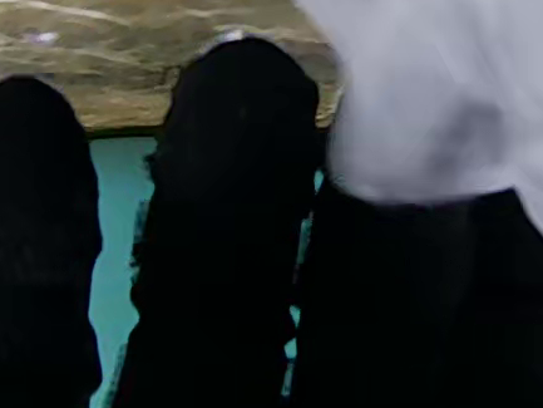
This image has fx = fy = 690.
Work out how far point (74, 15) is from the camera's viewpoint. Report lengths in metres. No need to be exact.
Looks like 0.12 metres.
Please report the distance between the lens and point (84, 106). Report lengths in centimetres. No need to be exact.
It's about 17 centimetres away.
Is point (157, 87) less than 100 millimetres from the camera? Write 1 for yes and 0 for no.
0
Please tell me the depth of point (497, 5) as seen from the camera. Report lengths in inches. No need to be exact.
I'd say 3 inches.
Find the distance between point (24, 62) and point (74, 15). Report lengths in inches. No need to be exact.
About 1 inch, straight-line.
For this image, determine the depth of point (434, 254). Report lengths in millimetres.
About 95 millimetres.
